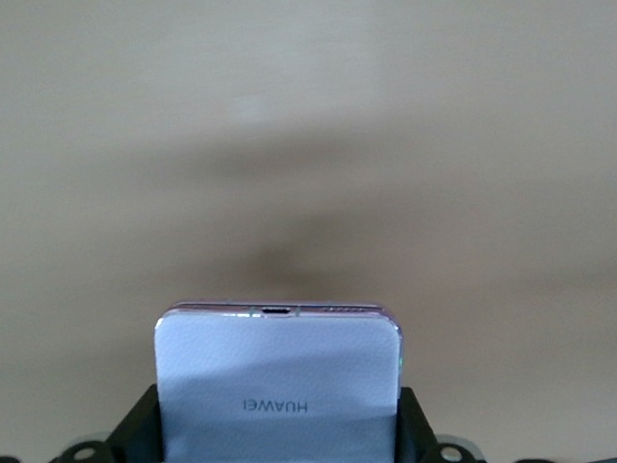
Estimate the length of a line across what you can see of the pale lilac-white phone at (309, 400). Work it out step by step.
True size ≈ 7.2 cm
Opposite edges: (159, 400), (396, 400)
Size in pixels = 396 - 159 = 237 px
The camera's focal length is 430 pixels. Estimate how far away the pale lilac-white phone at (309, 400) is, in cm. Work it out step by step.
Distance = focal length × true size / size in pixels = 430 × 7.2 / 237 = 13.1 cm
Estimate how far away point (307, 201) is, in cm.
32.0
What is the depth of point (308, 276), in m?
0.340
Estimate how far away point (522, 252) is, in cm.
34.5
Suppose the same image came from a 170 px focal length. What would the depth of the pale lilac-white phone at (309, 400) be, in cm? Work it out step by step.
Distance = focal length × true size / size in pixels = 170 × 7.2 / 237 = 5.2 cm
